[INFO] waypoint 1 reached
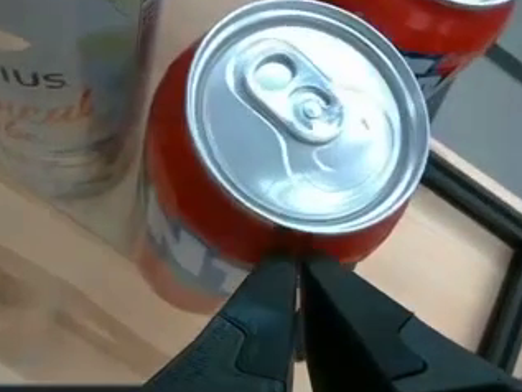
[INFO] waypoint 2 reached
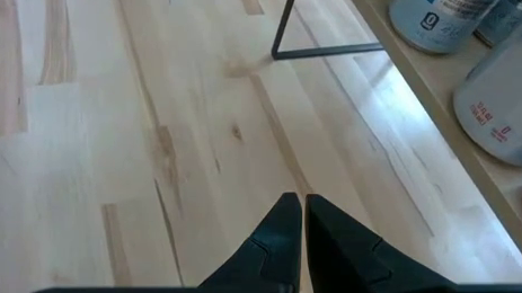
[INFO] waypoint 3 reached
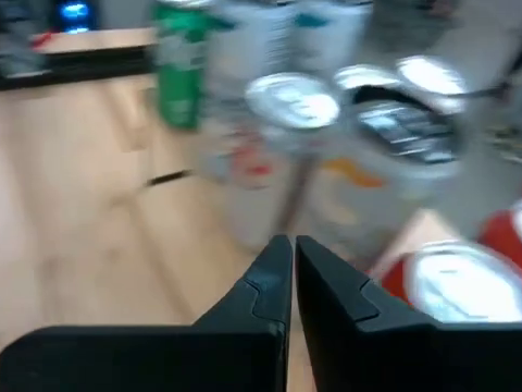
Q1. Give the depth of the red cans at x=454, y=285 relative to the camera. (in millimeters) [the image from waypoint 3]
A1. 136 millimetres

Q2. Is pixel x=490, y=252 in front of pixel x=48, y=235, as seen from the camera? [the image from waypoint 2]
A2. no

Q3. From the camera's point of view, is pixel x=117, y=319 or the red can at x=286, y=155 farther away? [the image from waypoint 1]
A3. pixel x=117, y=319

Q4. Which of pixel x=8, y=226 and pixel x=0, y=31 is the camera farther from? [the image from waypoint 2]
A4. pixel x=0, y=31

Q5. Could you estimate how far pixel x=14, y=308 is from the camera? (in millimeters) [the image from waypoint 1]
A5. 330 millimetres

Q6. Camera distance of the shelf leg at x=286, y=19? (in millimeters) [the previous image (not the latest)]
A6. 381 millimetres

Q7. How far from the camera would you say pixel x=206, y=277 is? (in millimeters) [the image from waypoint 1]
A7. 132 millimetres

